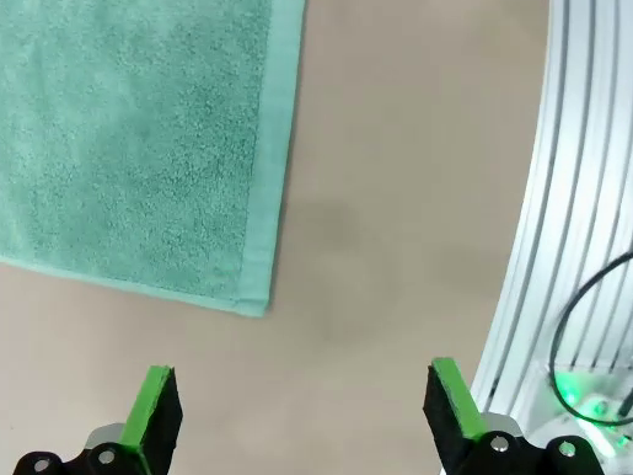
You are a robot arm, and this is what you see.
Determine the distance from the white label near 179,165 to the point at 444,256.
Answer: I can't find the white label in this picture.
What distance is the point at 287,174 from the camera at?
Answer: 10.1 inches from the camera.
